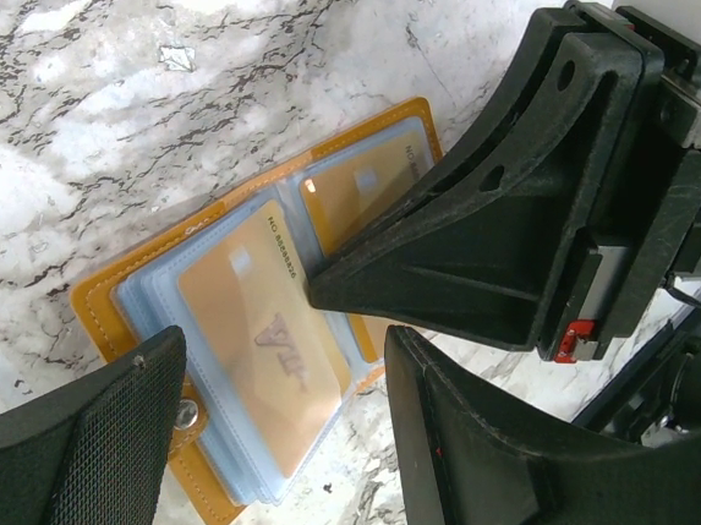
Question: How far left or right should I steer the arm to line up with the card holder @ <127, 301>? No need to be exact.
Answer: Lining my fingers up with the card holder @ <127, 301> takes a sideways move of 5 cm to the left.

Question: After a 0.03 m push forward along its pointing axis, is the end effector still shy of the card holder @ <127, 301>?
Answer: No

